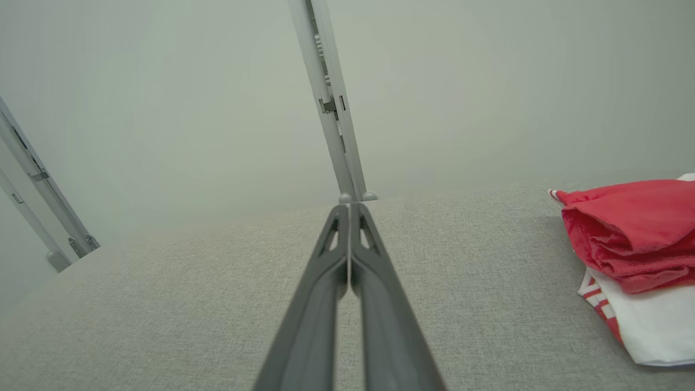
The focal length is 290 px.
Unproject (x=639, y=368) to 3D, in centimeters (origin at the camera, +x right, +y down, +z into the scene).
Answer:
(19.2, 11.4, 18.7)

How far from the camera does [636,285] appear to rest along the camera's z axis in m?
0.200

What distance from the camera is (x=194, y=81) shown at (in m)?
0.740

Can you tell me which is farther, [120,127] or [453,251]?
[120,127]

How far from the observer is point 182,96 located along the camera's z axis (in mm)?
763

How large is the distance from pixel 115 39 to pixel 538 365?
104.3cm

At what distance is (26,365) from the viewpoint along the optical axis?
30.9 cm

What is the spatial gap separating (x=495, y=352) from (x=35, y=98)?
4.280 feet

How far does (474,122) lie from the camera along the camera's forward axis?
2.220 ft

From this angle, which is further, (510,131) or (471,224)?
(510,131)

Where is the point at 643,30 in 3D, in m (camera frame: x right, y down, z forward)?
(0.580, -0.323, 0.544)

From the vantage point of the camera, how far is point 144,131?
2.718 ft

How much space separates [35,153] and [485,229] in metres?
1.365

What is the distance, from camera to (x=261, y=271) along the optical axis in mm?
360

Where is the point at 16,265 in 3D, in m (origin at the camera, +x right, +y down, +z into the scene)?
(-1.039, 0.220, 0.842)

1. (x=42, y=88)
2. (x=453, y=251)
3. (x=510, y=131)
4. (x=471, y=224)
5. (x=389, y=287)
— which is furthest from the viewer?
(x=42, y=88)

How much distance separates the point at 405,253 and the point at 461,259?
0.059 meters

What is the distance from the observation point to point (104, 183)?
939 mm

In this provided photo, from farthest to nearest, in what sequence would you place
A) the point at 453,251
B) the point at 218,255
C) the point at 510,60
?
the point at 510,60
the point at 218,255
the point at 453,251

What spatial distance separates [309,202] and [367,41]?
17.83 inches

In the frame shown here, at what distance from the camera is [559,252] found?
0.948 feet

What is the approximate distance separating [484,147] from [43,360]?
0.838m
